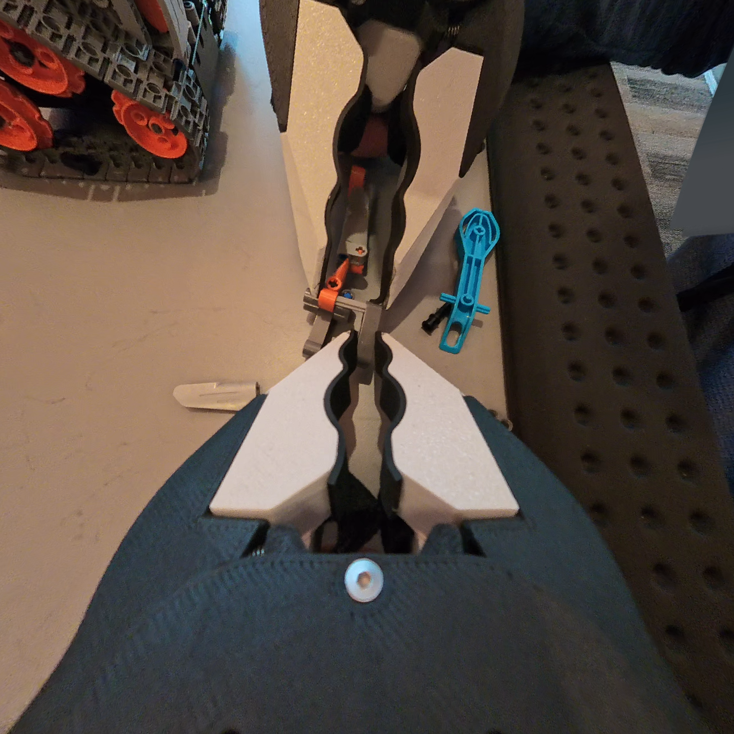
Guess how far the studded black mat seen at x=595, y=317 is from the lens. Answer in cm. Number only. 16.4
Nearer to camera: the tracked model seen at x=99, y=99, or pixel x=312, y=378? pixel x=312, y=378
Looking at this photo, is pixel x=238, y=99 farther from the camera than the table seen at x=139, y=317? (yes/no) Yes
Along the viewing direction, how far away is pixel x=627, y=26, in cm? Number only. 21.1
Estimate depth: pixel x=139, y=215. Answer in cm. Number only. 18.3
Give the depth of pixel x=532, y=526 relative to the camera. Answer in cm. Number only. 6.0
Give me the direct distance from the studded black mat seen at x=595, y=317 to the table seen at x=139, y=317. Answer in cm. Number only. 24.3
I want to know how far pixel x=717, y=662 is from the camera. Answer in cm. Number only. 12.0
